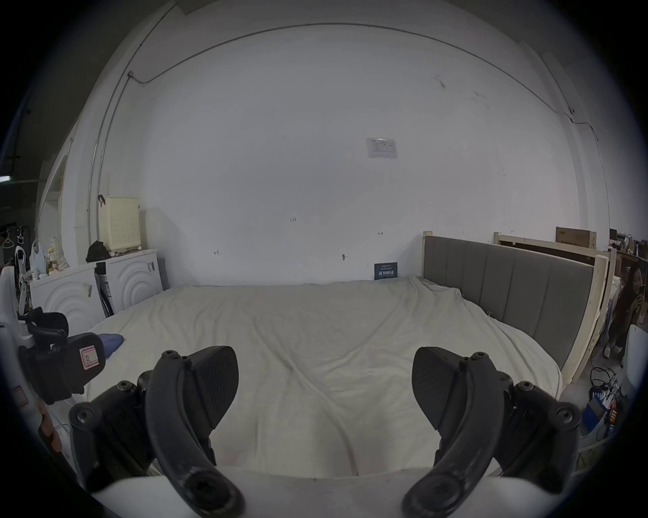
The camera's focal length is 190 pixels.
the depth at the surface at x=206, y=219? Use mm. About 1317 mm from the camera.
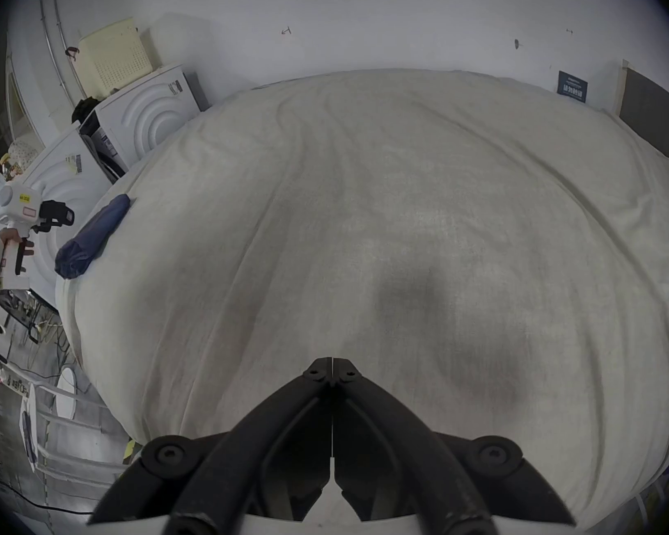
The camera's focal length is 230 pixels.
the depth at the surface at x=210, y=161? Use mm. About 362 mm from the camera.
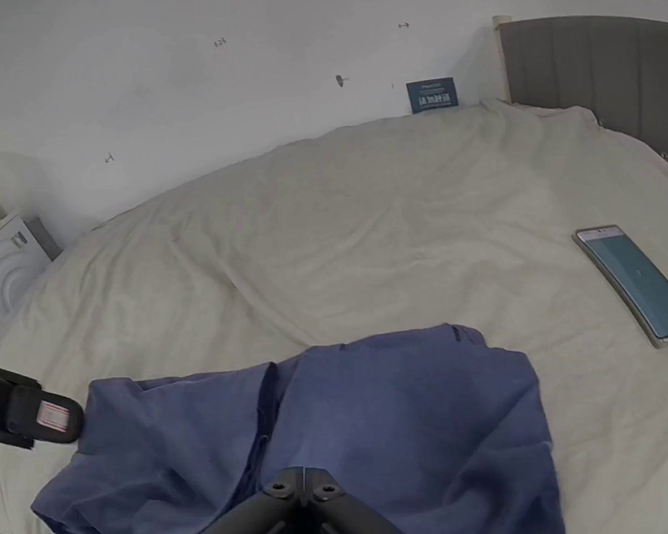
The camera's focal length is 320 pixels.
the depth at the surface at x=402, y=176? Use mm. About 512 mm from the camera.
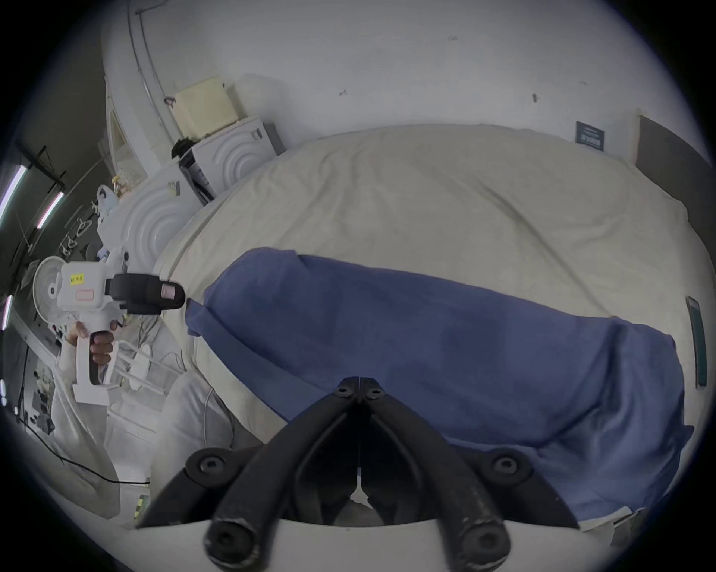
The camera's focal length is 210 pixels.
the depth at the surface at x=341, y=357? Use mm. About 174 mm from the camera.
